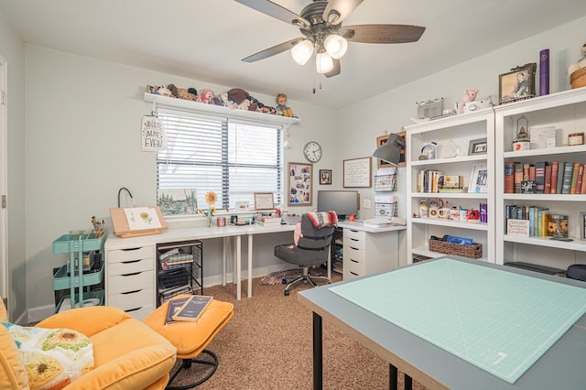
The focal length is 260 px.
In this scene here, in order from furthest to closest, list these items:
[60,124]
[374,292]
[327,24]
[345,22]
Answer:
[60,124] > [345,22] > [327,24] > [374,292]

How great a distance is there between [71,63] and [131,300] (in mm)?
2280

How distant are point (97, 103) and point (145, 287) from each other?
1860 millimetres

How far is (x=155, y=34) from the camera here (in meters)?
2.19

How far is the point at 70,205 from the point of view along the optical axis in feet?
8.32

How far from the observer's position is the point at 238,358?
1823mm

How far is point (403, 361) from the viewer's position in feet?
2.10

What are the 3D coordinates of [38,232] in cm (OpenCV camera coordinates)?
(-232, 34, 242)

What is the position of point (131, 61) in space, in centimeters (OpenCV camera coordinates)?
(-163, -134, 267)

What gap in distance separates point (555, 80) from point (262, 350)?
312 cm

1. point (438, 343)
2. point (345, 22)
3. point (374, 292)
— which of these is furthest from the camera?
point (345, 22)

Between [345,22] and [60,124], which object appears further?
[60,124]

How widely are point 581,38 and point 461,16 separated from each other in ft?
3.14

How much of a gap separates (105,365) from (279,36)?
2396 mm

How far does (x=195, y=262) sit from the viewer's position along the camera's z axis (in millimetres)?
3010

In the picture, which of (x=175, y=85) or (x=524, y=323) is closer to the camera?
(x=524, y=323)

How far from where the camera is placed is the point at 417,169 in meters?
2.98

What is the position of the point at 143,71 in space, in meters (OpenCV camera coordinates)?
(-1.60, -1.31, 2.83)

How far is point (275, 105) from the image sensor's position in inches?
144

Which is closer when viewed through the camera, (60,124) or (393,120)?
(60,124)

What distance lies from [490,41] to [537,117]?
30.2 inches

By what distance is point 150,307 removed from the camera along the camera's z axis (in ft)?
7.43

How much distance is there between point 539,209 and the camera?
2.14m
